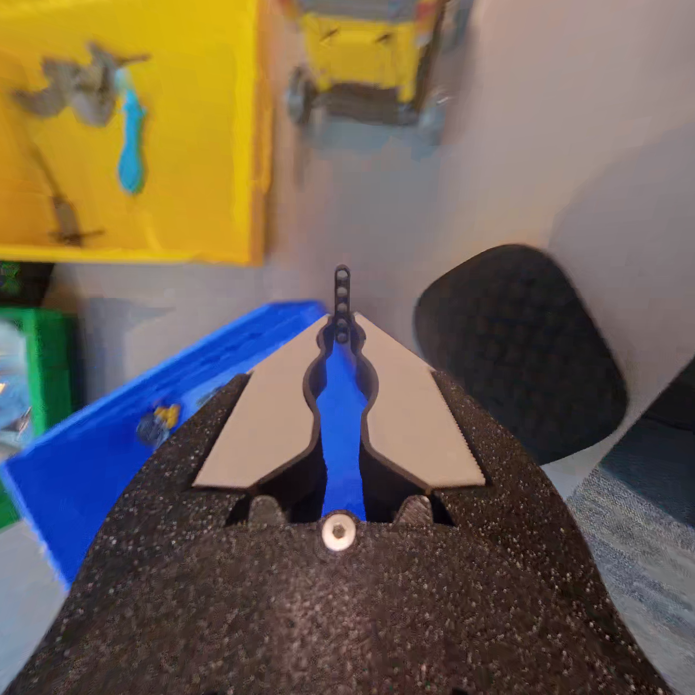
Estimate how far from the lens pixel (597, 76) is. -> About 0.221 m.
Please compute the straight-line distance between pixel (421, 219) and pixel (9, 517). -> Estimated: 0.495 m.
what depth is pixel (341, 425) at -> 0.292 m or so.
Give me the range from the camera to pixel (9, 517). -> 0.292 m from the camera.
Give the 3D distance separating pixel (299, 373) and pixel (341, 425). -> Around 0.209 m.
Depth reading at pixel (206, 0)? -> Approximately 0.226 m.
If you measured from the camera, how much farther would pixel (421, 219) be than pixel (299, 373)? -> By about 0.161 m.
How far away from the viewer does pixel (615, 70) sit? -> About 0.218 m.
